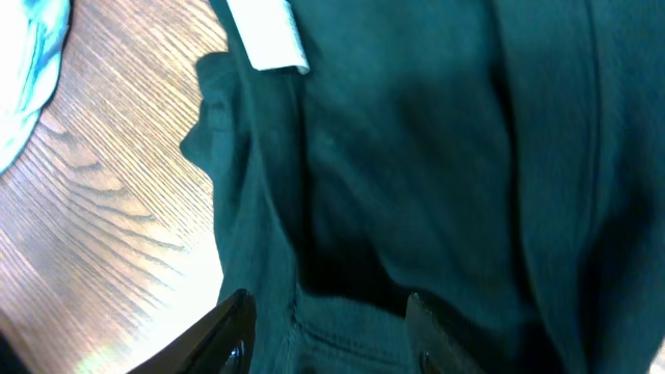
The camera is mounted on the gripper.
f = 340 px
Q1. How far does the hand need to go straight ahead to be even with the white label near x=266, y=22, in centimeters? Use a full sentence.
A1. Along the tool axis, the white label near x=266, y=22 sits beyond the tool tip by 11 cm.

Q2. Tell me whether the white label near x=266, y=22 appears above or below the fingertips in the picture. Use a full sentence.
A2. The white label near x=266, y=22 appears above the fingertips in the picture.

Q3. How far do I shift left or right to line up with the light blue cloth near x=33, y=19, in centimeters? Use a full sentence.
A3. I need to move sideways to line up with the light blue cloth near x=33, y=19, and the move is 20 cm left.

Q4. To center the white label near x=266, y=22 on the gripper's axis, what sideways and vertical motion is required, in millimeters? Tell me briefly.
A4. You'd move 32 mm left and 76 mm up.

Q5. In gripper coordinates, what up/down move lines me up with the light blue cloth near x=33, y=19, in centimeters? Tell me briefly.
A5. Move the gripper 8 cm up.

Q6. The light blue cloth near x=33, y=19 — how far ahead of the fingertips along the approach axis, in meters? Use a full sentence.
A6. Along the tool axis, the light blue cloth near x=33, y=19 sits beyond the tool tip by 0.18 m.

